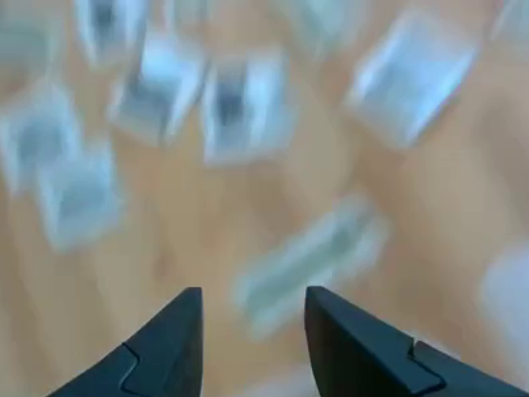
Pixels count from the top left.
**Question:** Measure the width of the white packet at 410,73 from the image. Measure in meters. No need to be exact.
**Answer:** about 0.05 meters

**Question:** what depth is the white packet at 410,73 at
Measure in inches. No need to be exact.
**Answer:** about 10 inches

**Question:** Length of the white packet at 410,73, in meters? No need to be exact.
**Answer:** about 0.08 meters

